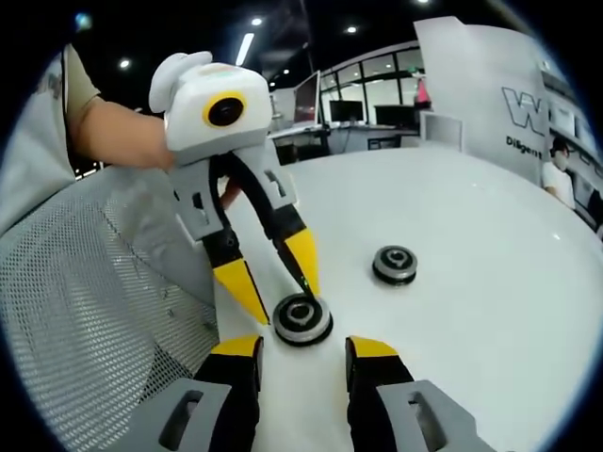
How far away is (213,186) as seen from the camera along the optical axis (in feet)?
0.43

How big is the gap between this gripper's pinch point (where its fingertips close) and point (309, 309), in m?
0.02

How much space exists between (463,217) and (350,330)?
0.26 metres

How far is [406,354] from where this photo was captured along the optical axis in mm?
110

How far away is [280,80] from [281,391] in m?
5.49

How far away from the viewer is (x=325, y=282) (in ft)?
0.60

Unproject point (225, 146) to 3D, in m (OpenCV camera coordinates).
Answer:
(-0.056, -0.067, 0.125)

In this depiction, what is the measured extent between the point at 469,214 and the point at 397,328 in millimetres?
263

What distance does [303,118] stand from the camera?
0.77m

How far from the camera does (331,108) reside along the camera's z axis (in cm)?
223.2

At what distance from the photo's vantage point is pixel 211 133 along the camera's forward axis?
105mm

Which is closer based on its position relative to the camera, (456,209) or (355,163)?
(456,209)

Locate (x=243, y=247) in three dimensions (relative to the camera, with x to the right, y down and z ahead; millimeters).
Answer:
(-78, 10, 251)

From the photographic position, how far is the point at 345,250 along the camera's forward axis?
0.714ft

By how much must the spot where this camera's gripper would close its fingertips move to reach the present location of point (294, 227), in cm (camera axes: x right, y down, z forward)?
(-1.1, -7.0, 1.2)

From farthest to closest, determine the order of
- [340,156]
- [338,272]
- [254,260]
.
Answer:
[340,156]
[254,260]
[338,272]

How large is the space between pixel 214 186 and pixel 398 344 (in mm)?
178

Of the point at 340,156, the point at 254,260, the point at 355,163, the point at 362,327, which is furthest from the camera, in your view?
the point at 340,156

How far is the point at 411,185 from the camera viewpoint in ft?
1.19

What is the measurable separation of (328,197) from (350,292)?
218 mm

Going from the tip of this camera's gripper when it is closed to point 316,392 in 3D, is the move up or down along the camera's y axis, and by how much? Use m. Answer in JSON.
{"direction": "down", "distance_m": 0.036}

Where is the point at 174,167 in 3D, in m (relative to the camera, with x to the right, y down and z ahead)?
(-0.096, -0.054, 0.119)

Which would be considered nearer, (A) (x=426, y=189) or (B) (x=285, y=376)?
(B) (x=285, y=376)

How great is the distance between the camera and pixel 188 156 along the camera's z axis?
0.11 m

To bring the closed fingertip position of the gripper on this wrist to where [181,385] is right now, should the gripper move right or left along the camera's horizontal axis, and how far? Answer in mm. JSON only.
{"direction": "left", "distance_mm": 50}

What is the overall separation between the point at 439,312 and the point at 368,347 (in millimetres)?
92

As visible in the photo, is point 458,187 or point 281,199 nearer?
point 281,199
